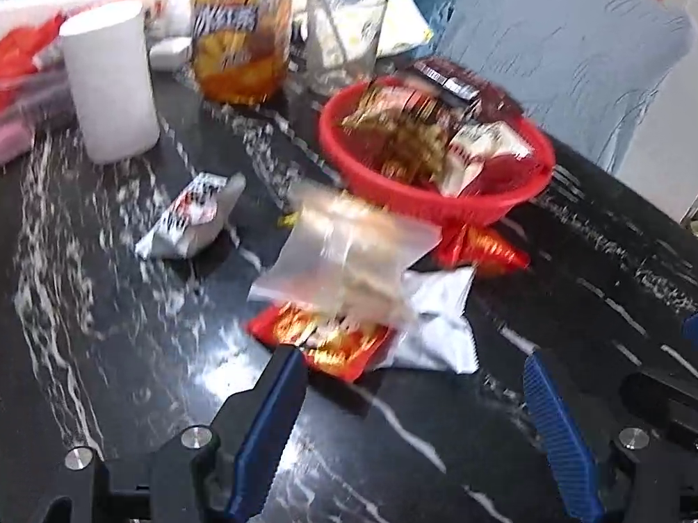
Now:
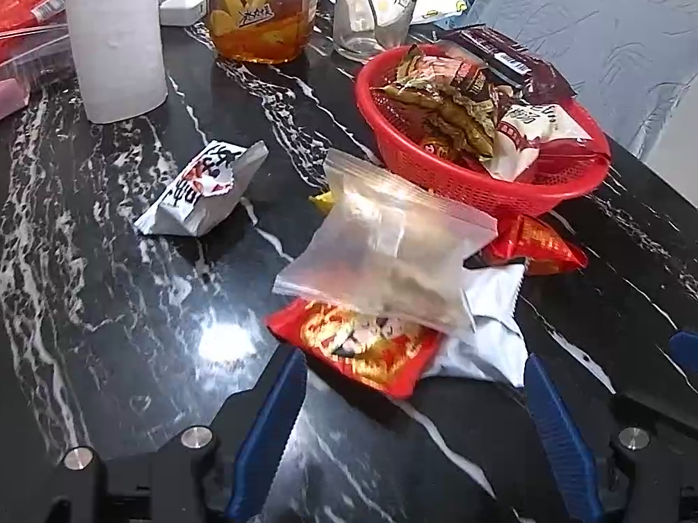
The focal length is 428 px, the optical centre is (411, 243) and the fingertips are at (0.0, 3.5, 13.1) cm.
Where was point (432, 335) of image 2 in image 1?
[384, 330]
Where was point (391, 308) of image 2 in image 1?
[347, 308]
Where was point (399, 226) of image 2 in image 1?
[347, 239]
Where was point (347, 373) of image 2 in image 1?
[311, 363]
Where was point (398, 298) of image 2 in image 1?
[353, 299]
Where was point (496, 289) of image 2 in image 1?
[442, 289]
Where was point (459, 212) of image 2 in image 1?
[406, 224]
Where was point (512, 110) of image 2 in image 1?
[461, 131]
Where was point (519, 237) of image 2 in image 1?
[465, 244]
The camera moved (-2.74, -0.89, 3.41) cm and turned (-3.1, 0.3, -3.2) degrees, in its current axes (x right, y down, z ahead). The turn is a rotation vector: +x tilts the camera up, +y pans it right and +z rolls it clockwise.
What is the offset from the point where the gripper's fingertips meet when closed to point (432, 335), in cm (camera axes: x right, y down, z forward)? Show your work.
In image 1: (384, 330)
Lens distortion: small
Without the rotation = (384, 330) rotated by (3.1, -0.3, 3.2) degrees = (378, 304)
Shift in x = 378 - 432 = -54 px
Pixels from centre = 378 - 411 = -33 px
Depth = (focal length × move right - pixels from centre × move ahead) / shift = (428 × (-2.74) - (-33) × 3.41) / (-54) = (-1172.72 - (-112.53)) / (-54) = -1060.19 / (-54) = 19.6 cm
Right of the camera = (x - centre x) × depth / focal length = (432 - 411) × 19.6 / 428 = 1.0 cm
Down from the camera = (y - centre y) × depth / focal length = (335 - 243) × 19.6 / 428 = 4.2 cm
From the fingertips = (right, down, depth) - fingertips = (1.0, 4.2, 19.6) - (0.0, 3.5, 13.1) = (1.0, 0.7, 6.5) cm
Would closing now pinch that exact spot? no
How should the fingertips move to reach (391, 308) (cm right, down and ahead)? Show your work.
In image 1: (347, 308)
Lens distortion: small
Without the rotation = (347, 308) rotated by (3.1, -0.3, 3.2) degrees = (342, 281)
Shift in x = 342 - 391 = -49 px
Pixels from centre = 342 - 411 = -69 px
Depth = (focal length × move right - pixels from centre × move ahead) / shift = (428 × (-2.74) - (-69) × 3.41) / (-49) = (-1172.72 - (-235.29)) / (-49) = -937.43 / (-49) = 19.1 cm
Right of the camera = (x - centre x) × depth / focal length = (391 - 411) × 19.1 / 428 = -0.9 cm
Down from the camera = (y - centre y) × depth / focal length = (308 - 243) × 19.1 / 428 = 2.9 cm
From the fingertips = (right, down, depth) - fingertips = (-0.9, 2.9, 19.1) - (0.0, 3.5, 13.1) = (-0.9, -0.6, 6.0) cm
Would closing now pinch that exact spot? no
